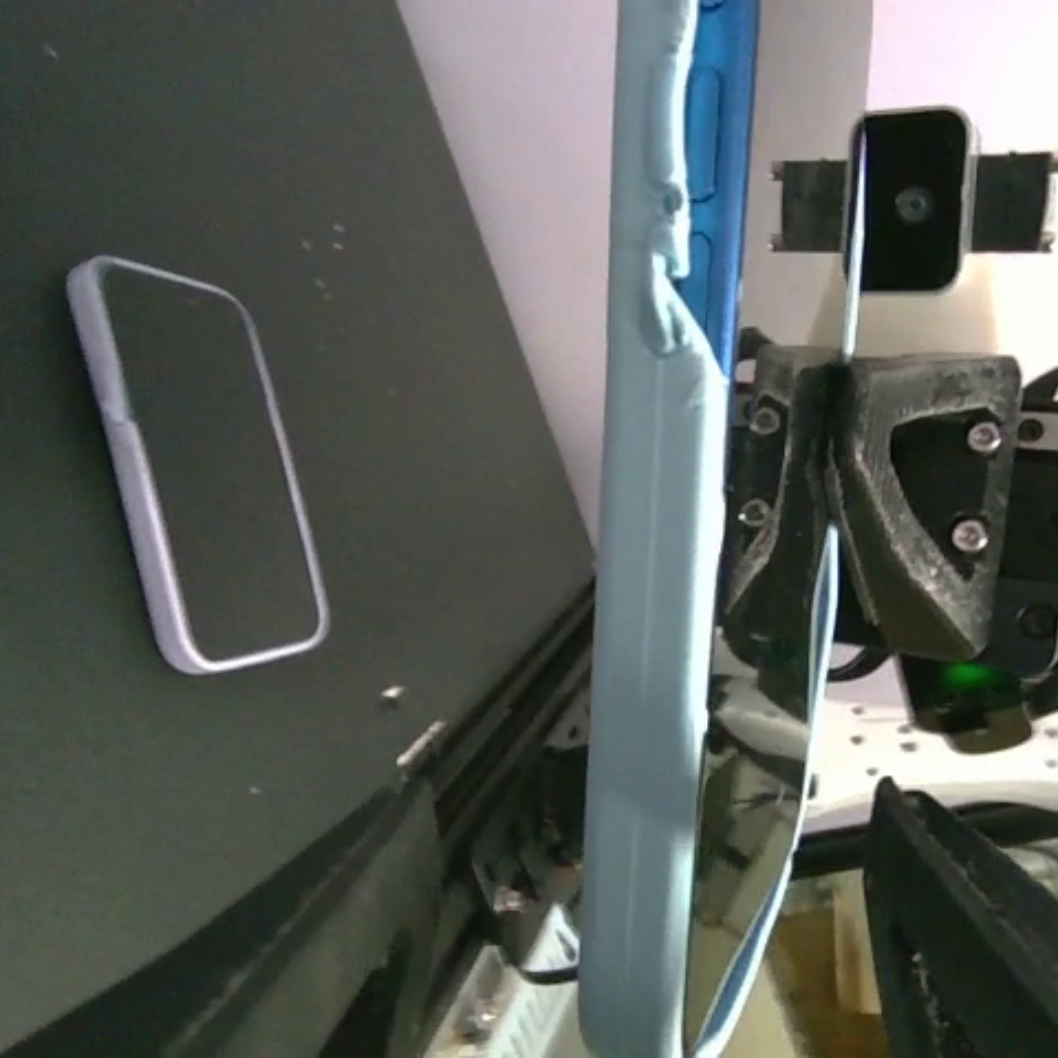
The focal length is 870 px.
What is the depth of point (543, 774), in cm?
49.7
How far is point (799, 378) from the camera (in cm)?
13.2
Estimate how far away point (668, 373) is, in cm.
7.7
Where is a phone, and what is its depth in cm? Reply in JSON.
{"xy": [195, 430], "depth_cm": 31.7}
